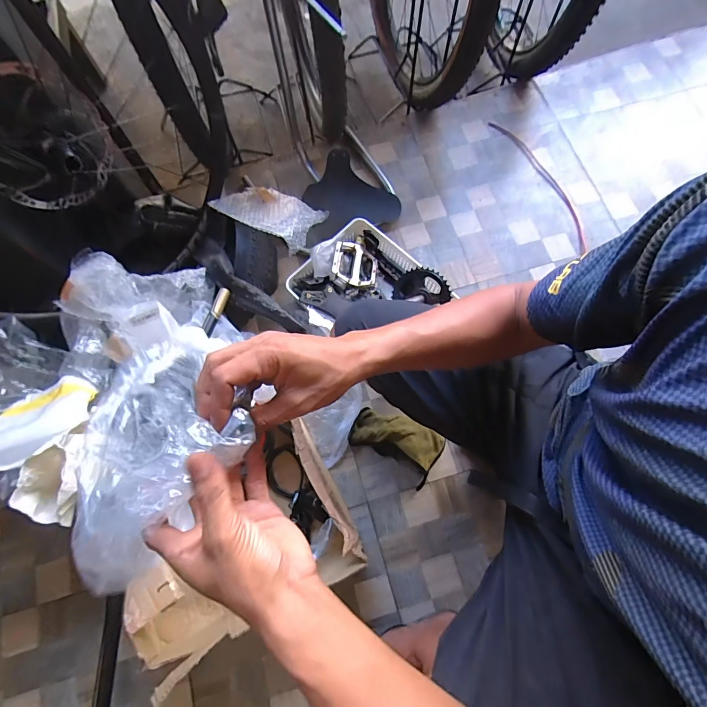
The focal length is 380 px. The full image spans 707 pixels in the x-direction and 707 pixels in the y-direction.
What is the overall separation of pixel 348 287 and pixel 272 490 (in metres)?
0.457

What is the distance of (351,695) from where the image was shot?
243mm

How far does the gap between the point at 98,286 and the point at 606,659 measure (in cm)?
84.1

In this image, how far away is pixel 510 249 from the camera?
0.921m

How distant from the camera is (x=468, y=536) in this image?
0.748 meters

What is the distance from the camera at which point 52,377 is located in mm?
671

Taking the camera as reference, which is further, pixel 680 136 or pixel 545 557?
pixel 680 136

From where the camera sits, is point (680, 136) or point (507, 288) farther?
point (680, 136)

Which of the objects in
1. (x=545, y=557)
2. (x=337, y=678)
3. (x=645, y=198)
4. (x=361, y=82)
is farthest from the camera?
(x=361, y=82)

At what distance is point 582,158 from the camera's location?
1010 mm

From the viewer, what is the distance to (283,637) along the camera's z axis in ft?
0.811

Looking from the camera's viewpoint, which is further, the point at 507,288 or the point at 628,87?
the point at 628,87

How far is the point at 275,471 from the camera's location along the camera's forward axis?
768 mm

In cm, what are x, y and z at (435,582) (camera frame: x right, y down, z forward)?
(15.9, 44.5, 73.1)

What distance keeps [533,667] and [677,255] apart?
37.7 cm

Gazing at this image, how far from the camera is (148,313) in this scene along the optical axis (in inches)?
24.65

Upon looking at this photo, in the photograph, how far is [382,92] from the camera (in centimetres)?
134.7

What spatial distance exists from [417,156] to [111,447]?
38.15 inches

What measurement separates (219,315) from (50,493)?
0.381m

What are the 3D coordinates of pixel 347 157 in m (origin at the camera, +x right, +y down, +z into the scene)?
(-0.015, -0.492, 0.945)

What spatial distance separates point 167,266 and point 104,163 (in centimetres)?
23.2

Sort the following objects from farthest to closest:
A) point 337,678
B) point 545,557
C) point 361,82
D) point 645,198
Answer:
1. point 361,82
2. point 645,198
3. point 545,557
4. point 337,678

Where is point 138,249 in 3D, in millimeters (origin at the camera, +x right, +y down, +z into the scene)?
(-453, -220, 793)
